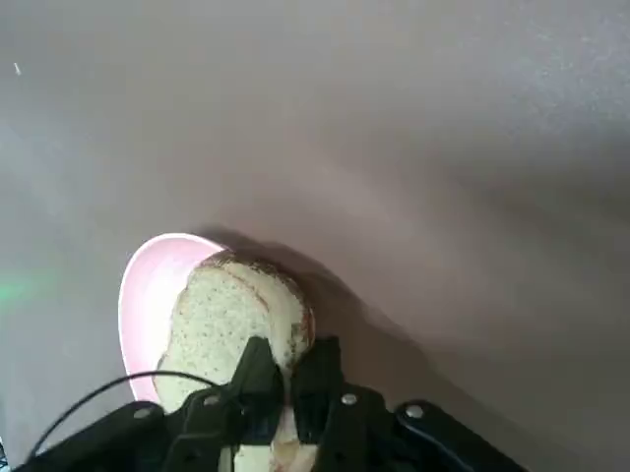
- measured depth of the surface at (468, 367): 16.5 centimeters
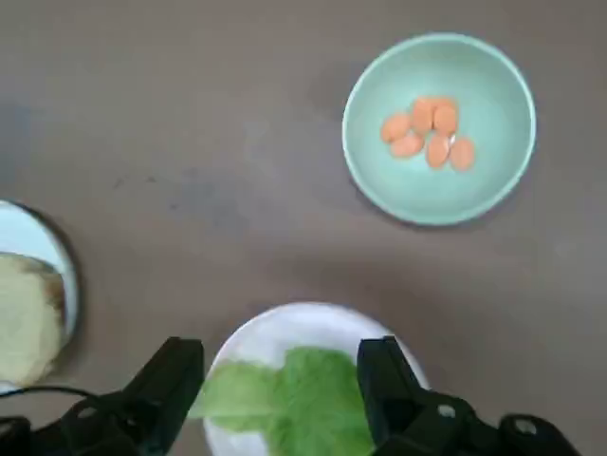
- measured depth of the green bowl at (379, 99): 28.2 centimeters
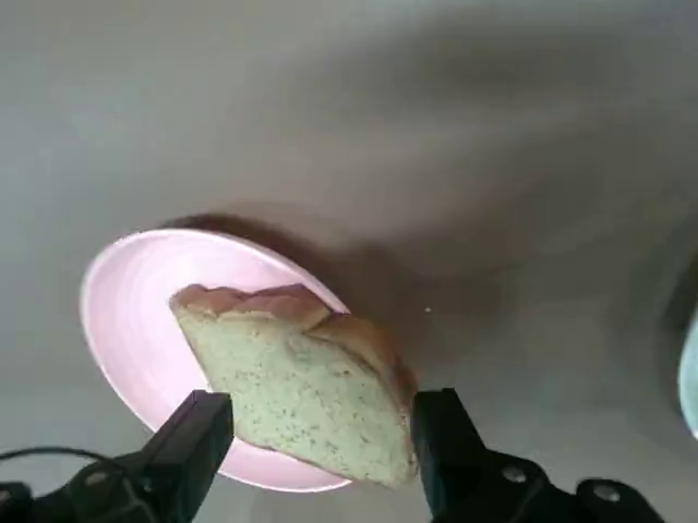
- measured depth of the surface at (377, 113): 17.9 centimeters
